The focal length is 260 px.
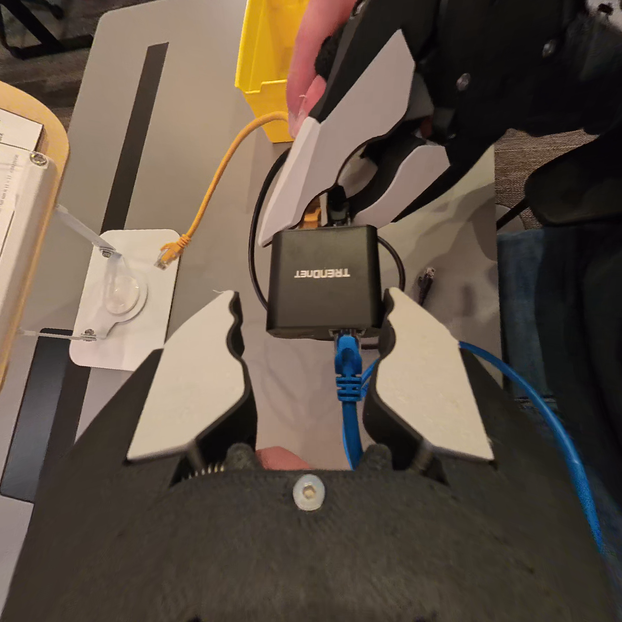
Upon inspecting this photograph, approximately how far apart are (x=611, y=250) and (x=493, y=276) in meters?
0.102

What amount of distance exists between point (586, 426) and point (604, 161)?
26.6 cm

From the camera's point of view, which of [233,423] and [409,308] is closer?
[233,423]

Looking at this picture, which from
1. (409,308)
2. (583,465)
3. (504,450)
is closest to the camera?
(504,450)

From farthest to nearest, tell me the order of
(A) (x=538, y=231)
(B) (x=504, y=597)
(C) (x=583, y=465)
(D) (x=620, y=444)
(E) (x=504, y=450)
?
(A) (x=538, y=231)
(C) (x=583, y=465)
(D) (x=620, y=444)
(E) (x=504, y=450)
(B) (x=504, y=597)

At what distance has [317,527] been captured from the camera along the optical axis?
0.146 feet

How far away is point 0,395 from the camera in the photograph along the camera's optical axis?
43.1 centimetres

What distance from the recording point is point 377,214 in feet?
0.475

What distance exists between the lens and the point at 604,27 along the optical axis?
0.533ft

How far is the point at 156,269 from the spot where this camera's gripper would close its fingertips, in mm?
372

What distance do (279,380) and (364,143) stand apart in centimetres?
29.5

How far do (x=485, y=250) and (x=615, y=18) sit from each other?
0.871 ft

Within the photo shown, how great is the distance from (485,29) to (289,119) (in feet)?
0.296

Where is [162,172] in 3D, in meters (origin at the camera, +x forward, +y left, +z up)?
(0.454, 0.259, 0.241)

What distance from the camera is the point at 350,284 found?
4.56 inches

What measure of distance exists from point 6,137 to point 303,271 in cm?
35.6

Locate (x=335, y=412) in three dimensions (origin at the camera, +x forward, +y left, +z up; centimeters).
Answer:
(32.9, -3.1, -12.8)

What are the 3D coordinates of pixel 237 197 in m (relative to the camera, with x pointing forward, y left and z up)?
(0.416, 0.117, 0.181)

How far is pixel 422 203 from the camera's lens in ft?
0.493

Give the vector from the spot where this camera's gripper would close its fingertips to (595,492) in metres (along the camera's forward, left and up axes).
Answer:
(0.122, -0.289, -0.195)

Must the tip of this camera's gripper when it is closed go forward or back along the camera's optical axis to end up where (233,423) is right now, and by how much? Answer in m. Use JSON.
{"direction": "back", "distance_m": 0.073}

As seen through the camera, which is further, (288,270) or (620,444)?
(620,444)

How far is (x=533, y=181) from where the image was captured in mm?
280

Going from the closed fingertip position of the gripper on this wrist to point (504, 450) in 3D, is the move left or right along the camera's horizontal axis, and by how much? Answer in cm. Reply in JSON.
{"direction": "right", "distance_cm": 4.4}

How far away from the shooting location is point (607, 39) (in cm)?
16.8

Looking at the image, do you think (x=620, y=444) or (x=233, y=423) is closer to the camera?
(x=233, y=423)

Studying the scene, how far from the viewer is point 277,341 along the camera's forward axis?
0.360 metres
